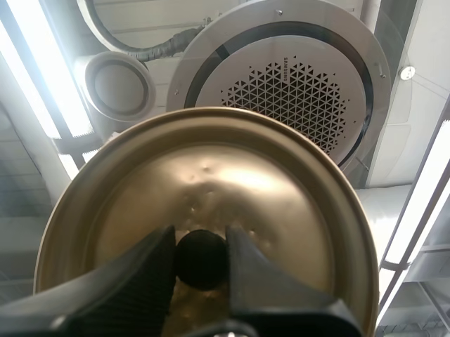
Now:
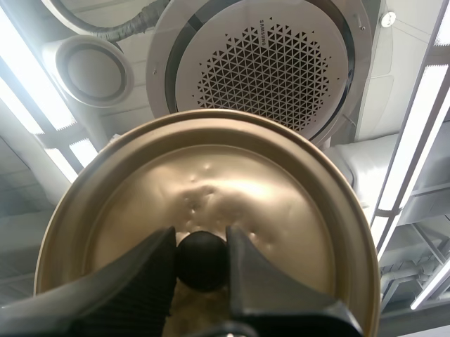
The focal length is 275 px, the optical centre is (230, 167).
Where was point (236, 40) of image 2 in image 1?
[259, 73]
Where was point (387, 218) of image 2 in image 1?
[393, 272]
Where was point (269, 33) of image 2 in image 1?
[292, 70]
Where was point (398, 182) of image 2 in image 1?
[407, 235]
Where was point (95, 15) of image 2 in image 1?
[129, 38]
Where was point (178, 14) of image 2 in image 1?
[207, 43]
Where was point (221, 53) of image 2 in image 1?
[243, 83]
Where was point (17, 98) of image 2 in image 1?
[43, 102]
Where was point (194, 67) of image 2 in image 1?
[215, 93]
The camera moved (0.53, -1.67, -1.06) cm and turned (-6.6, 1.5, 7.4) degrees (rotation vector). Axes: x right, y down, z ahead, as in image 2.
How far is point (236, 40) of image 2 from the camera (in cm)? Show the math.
In image 1: (259, 73)
Lens distortion: small
Corrected for the turn = (259, 73) rotated by (6.6, -1.5, -7.4) degrees = (238, 34)
Disparity in y = 34 - 40 = -6 px, too small to triangulate
Depth: about 98.6 cm
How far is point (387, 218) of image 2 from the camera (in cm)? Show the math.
In image 1: (393, 272)
Lens distortion: small
Corrected for the turn = (393, 272) rotated by (6.6, -1.5, -7.4) degrees = (388, 216)
Disparity in y = 216 - 218 = -2 px, too small to triangulate
Depth: about 186.1 cm
